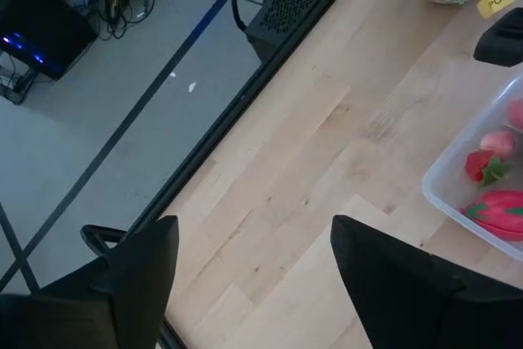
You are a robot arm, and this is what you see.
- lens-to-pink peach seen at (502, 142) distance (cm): 32
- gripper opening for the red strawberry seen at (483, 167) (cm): 4
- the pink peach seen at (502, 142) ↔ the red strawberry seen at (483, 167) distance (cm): 3
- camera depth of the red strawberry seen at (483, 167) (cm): 32
